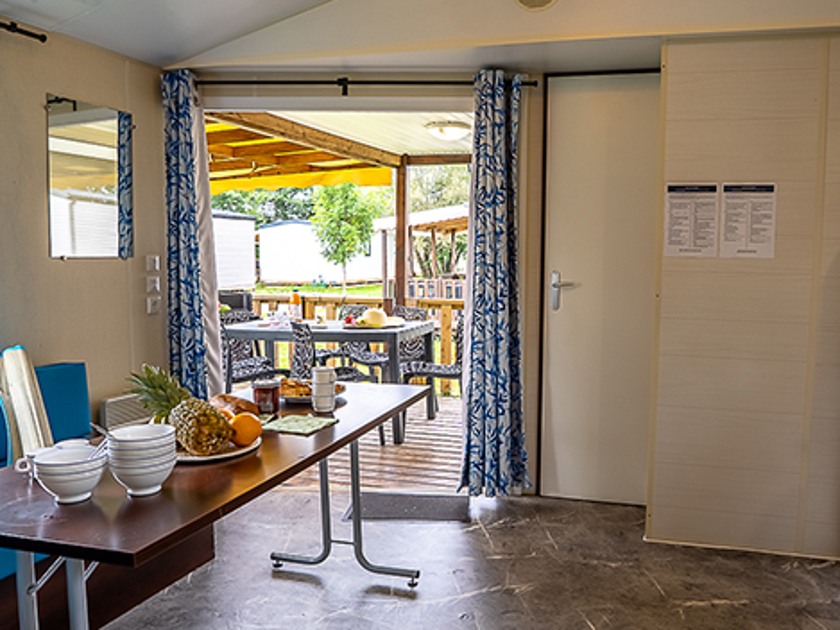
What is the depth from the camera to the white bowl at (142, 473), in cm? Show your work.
Opposite edges: (108, 465), (176, 462)
Actual size across the line of sight ≈ 15.0 cm
Apparent size = √((176 − 108)² + (465 − 462)²) = 68 px
Focal length ≈ 720 px
Depth = focal length × actual size ÷ apparent size = 720 × 15.0 ÷ 68 = 158.8 cm
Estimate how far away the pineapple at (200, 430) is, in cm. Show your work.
Opposite edges: (169, 423), (229, 423)
Actual size across the line of sight ≈ 15.5 cm
Apparent size = 229 − 169 = 60 px
Depth = focal length × actual size ÷ apparent size = 720 × 15.5 ÷ 60 = 186.0 cm
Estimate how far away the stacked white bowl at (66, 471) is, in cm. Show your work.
Opposite edges: (14, 464), (106, 464)
Actual size across the line of sight ≈ 19.6 cm
Apparent size = 106 − 14 = 92 px
Depth = focal length × actual size ÷ apparent size = 720 × 19.6 ÷ 92 = 153.4 cm
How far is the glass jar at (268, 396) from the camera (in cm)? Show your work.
Opposite edges: (266, 379), (266, 414)
Actual size across the line of sight ≈ 11.1 cm
Apparent size = 414 − 379 = 35 px
Depth = focal length × actual size ÷ apparent size = 720 × 11.1 ÷ 35 = 228.3 cm
